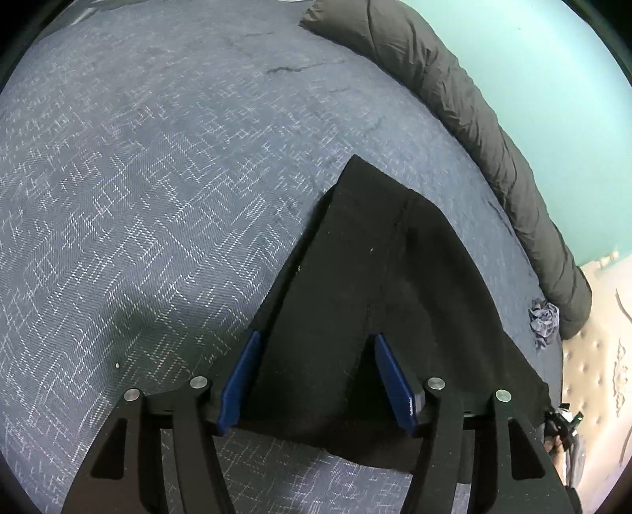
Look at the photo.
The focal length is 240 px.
| Euclidean the surface at (495,176)–the rolled dark grey duvet near (474,119) | 19cm |
| estimated depth of the black garment near (379,284) | 16cm |
| 3D distance between the blue patterned bedspread near (158,198) and the black garment near (379,284) | 15cm |
